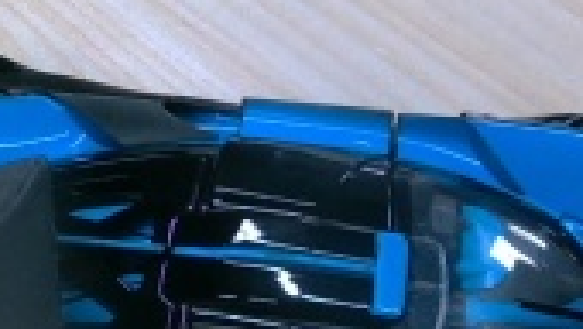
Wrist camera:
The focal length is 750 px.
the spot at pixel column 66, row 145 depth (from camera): 115 millimeters
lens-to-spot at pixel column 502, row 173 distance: 112 millimeters
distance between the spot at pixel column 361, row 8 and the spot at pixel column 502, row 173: 63 millimeters
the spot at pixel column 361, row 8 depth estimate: 162 millimeters
